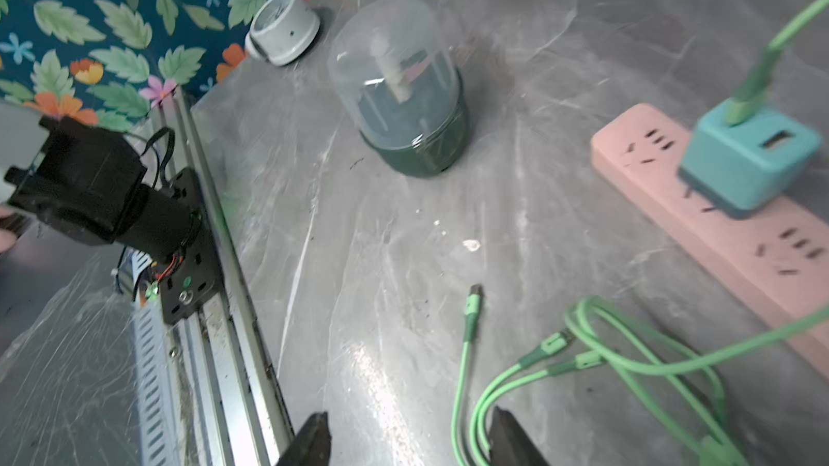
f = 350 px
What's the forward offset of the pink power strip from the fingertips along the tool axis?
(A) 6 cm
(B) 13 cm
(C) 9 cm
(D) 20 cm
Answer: C
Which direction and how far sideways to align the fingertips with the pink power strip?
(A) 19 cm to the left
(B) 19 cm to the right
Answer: B
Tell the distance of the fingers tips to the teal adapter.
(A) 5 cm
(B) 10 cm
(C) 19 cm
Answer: C
